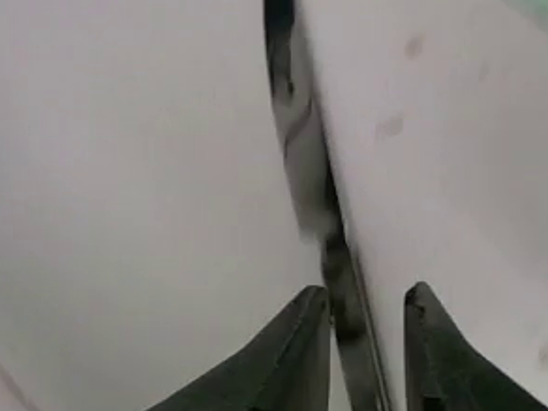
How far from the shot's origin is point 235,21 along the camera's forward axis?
25.6 centimetres

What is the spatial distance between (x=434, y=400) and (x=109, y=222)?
21.7cm

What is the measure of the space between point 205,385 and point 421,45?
16.1 cm

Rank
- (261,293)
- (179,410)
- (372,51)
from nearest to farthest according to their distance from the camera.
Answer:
(179,410) → (372,51) → (261,293)

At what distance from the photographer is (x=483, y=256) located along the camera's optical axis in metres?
0.224

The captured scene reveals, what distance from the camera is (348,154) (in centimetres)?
24.2

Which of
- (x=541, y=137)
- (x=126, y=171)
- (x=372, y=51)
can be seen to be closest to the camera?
(x=541, y=137)

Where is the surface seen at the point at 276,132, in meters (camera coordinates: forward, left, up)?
(0.252, -0.002, 0.025)

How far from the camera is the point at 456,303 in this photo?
0.752 ft

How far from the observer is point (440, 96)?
0.743 feet

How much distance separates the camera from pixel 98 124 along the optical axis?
11.23 inches

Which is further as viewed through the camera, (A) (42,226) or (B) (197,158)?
(A) (42,226)

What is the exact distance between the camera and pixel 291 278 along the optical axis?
0.254 m

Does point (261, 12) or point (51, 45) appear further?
point (51, 45)

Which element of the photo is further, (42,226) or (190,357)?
(42,226)

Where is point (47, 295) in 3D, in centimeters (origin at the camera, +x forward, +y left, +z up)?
(30.1, 8.5, -3.5)

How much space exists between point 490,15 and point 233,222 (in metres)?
0.111

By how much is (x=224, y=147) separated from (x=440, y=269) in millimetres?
86

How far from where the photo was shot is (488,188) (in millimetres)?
222

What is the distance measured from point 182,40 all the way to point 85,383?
13.5 cm

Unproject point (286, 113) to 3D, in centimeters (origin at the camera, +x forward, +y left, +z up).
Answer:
(25.0, -0.5, 3.1)

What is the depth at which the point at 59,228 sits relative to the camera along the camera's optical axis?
0.973ft

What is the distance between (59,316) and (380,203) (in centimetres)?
13.8
